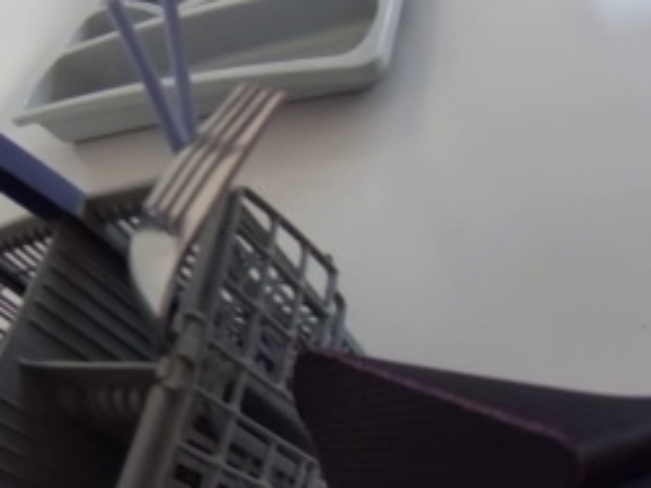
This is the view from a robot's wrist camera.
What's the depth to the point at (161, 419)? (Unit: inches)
5.2 inches
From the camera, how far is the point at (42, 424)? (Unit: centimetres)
17.3 centimetres
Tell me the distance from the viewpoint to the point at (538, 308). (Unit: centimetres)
22.5 centimetres
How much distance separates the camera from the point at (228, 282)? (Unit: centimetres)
16.0 centimetres
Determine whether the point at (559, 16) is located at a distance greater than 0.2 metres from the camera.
yes
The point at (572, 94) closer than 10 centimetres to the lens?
no
